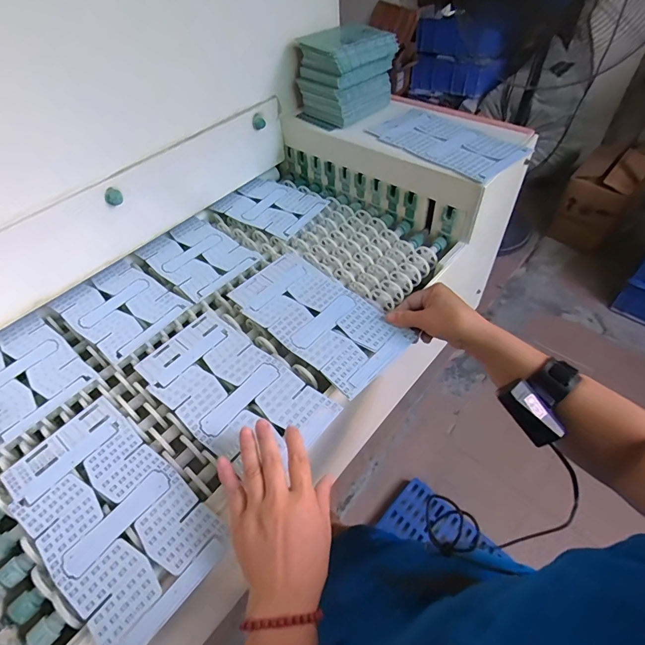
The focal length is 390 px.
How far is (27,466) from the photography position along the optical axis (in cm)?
42.3

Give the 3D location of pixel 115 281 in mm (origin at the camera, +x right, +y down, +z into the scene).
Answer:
(-325, -65, 614)

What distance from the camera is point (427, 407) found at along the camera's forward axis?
1.467 metres

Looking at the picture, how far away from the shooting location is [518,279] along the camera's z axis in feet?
6.147

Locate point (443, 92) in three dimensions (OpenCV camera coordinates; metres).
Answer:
(0.766, -1.455, 2.470)

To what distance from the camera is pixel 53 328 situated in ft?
1.838

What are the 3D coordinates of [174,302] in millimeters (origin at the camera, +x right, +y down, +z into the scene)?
(-218, -30, 576)

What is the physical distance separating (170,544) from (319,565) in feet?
0.478

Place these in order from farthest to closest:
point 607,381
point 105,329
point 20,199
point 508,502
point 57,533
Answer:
point 607,381
point 508,502
point 20,199
point 105,329
point 57,533

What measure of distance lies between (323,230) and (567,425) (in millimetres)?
463

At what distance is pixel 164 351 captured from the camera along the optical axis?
1.684 ft

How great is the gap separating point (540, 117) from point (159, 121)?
2.031 m

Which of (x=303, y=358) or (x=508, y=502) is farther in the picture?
(x=508, y=502)

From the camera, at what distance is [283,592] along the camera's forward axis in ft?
0.995

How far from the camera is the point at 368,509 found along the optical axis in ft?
4.216

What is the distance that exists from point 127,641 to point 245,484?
149 millimetres

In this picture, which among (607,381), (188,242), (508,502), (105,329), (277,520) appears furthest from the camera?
(607,381)

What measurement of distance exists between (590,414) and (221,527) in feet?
1.287

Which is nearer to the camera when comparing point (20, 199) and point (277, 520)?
point (277, 520)

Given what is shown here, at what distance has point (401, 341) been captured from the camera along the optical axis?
0.512 metres

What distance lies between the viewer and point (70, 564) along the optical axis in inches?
14.14

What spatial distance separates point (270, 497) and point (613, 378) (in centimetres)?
172.5
